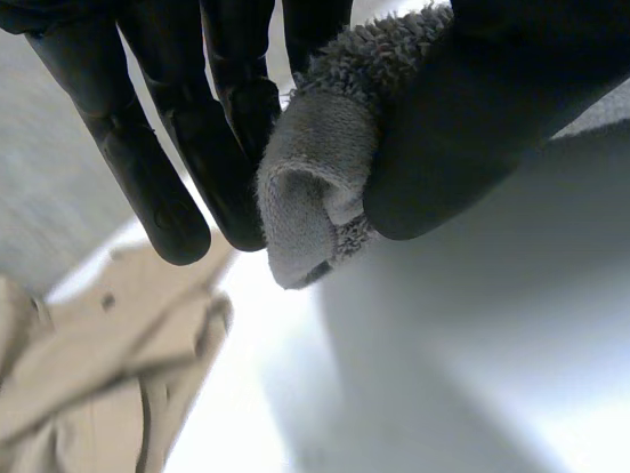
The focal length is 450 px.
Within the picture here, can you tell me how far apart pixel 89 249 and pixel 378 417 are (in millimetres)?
616

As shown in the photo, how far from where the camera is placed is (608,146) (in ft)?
0.91

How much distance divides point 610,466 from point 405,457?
0.08 m

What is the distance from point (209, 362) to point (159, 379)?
0.04 meters

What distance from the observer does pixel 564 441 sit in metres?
0.18

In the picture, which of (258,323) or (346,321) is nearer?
(346,321)

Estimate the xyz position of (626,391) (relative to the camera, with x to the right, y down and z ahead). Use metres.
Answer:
(0.131, 0.065, 0.189)

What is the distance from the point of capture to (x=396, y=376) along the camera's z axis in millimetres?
237

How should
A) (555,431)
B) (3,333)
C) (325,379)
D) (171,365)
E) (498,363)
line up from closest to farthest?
1. (555,431)
2. (498,363)
3. (325,379)
4. (171,365)
5. (3,333)

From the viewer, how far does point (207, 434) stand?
0.28 m

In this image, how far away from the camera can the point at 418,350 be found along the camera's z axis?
242 millimetres

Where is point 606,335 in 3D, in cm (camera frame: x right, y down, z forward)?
(13.4, 4.5, 20.7)

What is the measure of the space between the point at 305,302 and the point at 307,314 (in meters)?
0.01

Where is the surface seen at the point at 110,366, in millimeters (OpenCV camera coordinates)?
(-153, 97, 324)

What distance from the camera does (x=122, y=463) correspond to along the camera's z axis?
0.891ft

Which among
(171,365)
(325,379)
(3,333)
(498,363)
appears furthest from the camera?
(3,333)

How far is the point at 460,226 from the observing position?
0.955ft

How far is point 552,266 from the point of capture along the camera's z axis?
24.0cm

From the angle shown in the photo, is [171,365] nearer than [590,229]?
No

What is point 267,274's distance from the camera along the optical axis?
0.37 meters

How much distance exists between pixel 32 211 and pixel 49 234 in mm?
41

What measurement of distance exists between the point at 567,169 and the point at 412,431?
0.18 meters

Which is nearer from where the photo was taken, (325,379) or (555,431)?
(555,431)
